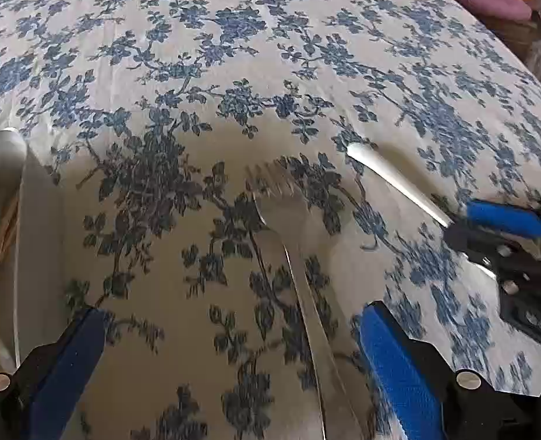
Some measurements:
Seen from the camera, the spot at pixel (353, 23) lies at a depth of 33.1 centimetres.
Seen from the camera, the spot at pixel (150, 401) lies at a depth of 15.0 centimetres.
Seen from the camera, the spot at pixel (360, 43) lies at a depth of 31.0 centimetres.
Seen from the camera, the spot at pixel (289, 368) lies at a depth of 16.6 centimetres.
Seen from the camera, the spot at pixel (446, 314) lies at a depth of 18.6 centimetres.
Seen from the camera, the spot at pixel (250, 247) lies at a depth of 19.6 centimetres.
Looking through the camera, the spot at pixel (441, 99) is about 28.1 centimetres away.
